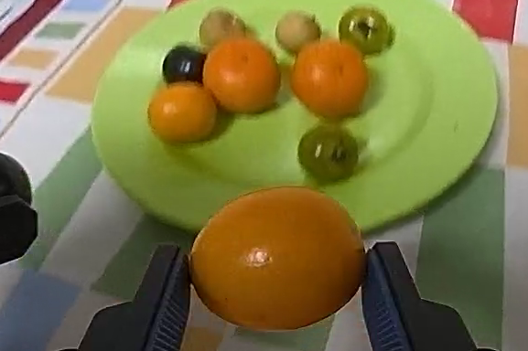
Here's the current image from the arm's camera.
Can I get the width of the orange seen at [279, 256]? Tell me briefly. Just about 36 millimeters.
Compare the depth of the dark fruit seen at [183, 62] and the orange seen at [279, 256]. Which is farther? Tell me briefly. The more distant is the dark fruit.
